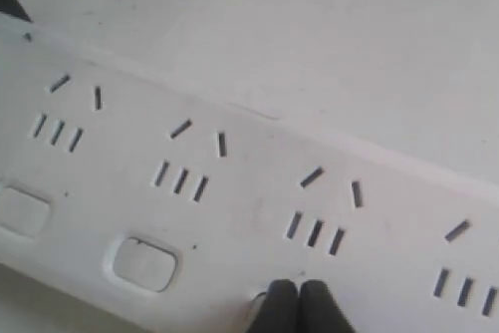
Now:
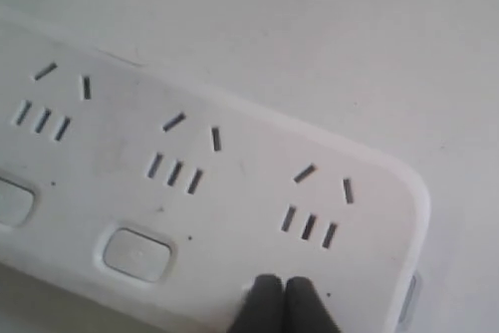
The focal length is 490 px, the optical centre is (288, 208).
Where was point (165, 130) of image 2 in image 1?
[303, 186]
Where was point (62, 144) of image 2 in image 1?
[198, 200]
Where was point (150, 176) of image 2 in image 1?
[290, 237]
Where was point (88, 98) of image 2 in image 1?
[223, 155]
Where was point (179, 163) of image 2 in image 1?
[319, 222]
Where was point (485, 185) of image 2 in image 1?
out of view
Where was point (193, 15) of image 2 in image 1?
[311, 41]
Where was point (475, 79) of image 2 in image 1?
out of view
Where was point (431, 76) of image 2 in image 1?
out of view
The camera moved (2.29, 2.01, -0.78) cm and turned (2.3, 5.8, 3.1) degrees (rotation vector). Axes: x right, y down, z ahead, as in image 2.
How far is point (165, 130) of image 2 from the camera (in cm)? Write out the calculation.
Same point in image 1: (303, 186)
Lens distortion: small
Corrected for the turn = (303, 186) rotated by (-2.3, -5.8, -3.1) degrees = (253, 206)
Parallax in x = 253 - 165 = 88 px
Pixels from centre = 253 - 288 = -35 px
Depth = (focal length * move right - pixels from centre * move ahead) / parallax = (490 * 2.29 - (-35) * (-0.78)) / 88 = (1122.1 - 27.3) / 88 = 1094.8 / 88 = 12.4 cm
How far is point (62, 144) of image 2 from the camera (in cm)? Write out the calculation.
Same point in image 1: (198, 200)
Lens distortion: small
Corrected for the turn = (198, 200) rotated by (-2.3, -5.8, -3.1) degrees = (146, 226)
Parallax in x = 146 - 62 = 84 px
Pixels from centre = 146 - 288 = -142 px
Depth = (focal length * move right - pixels from centre * move ahead) / parallax = (490 * 2.29 - (-142) * (-0.78)) / 84 = (1122.1 - 110.76) / 84 = 1011.34 / 84 = 12.0 cm
